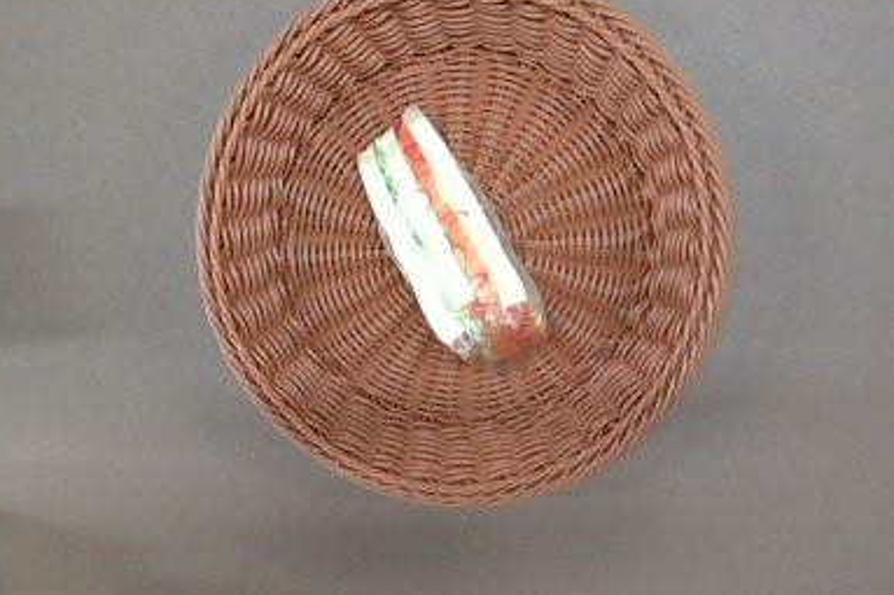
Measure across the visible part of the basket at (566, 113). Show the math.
Actual size ≈ 28.8 cm
Opposite edges: (199, 232), (729, 232)
Size in the image = 729 - 199 = 530 px
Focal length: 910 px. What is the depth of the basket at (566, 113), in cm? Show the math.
Depth = focal length × actual size / size in the image = 910 × 28.8 / 530 = 49.4 cm
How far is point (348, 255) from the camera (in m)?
0.537
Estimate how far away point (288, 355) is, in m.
0.539
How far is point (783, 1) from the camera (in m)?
0.505
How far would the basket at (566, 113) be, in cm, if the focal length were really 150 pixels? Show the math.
Depth = focal length × actual size / size in the image = 150 × 28.8 / 530 = 8.2 cm
